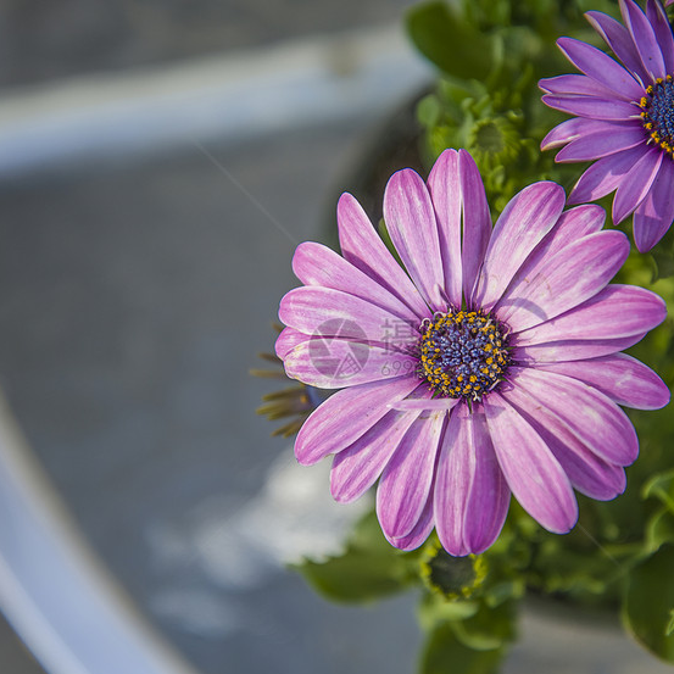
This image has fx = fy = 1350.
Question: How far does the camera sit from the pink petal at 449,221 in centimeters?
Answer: Close to 22.2 centimeters.

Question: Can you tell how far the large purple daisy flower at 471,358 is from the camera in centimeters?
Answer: Roughly 22.7 centimeters.

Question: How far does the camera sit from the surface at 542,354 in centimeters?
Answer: Roughly 22.4 centimeters.

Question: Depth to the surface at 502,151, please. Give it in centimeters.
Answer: 24.9 centimeters, roughly.

